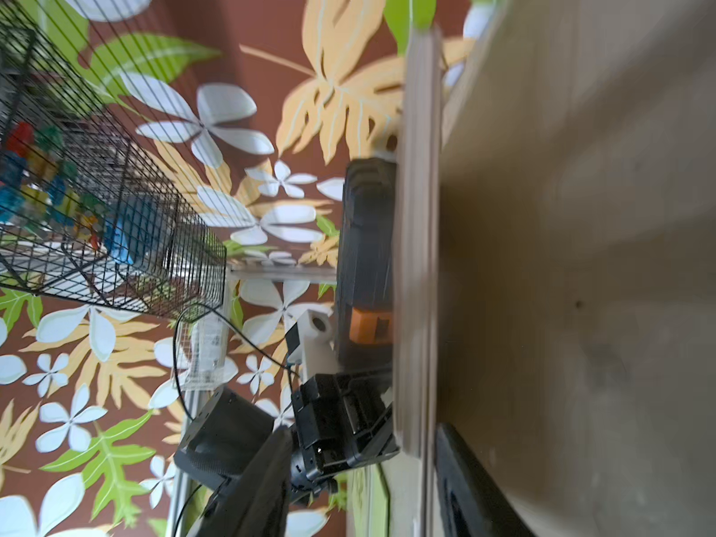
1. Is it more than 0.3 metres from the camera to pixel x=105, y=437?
yes
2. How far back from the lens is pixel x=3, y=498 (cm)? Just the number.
69.7
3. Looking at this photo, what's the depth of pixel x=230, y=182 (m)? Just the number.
0.447
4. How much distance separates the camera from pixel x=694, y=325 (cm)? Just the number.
7.5
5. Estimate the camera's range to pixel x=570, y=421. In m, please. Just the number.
0.110
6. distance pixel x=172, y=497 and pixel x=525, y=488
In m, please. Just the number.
0.896
